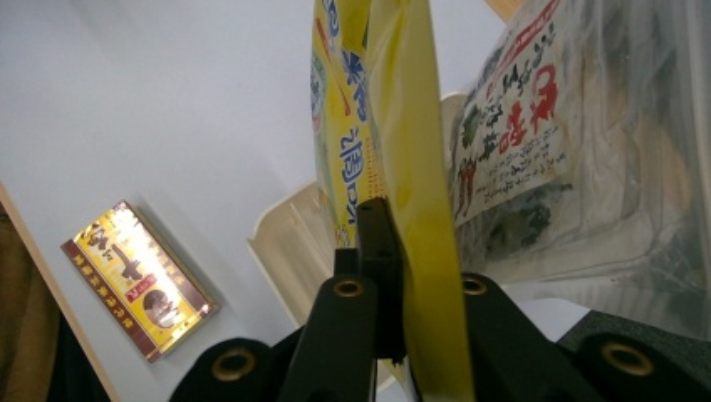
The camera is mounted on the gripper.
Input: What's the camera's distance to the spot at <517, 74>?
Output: About 190mm from the camera.
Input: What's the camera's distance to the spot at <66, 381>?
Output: About 352mm from the camera.
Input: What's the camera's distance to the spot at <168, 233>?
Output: About 318mm from the camera.
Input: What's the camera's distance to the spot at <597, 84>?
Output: About 118mm from the camera.
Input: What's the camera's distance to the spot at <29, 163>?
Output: About 322mm from the camera.
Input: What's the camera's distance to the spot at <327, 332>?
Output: About 61mm from the camera.
